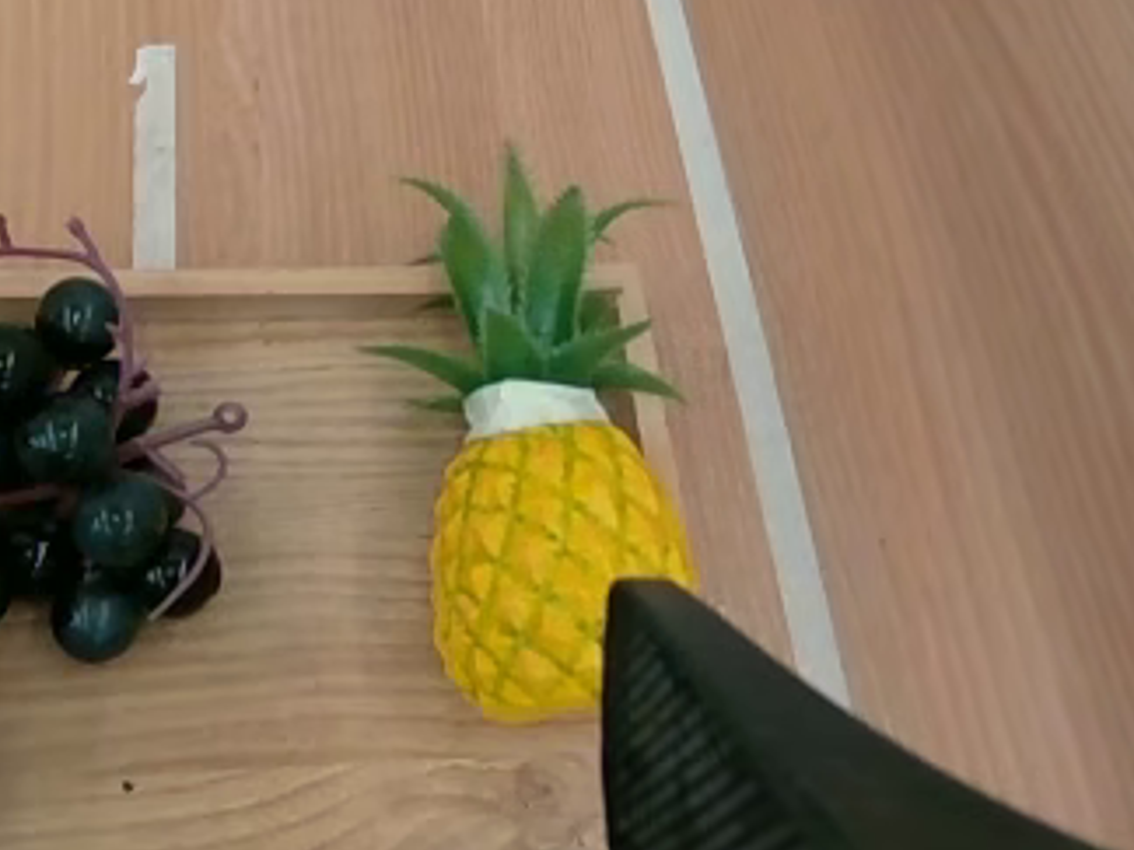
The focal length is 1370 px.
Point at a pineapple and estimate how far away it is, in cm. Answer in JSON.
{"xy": [554, 512], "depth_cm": 28.4}
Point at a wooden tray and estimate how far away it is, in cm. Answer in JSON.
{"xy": [274, 781], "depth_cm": 30.6}
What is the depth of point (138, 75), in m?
0.410
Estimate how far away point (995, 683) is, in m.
0.339
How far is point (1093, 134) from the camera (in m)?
0.427
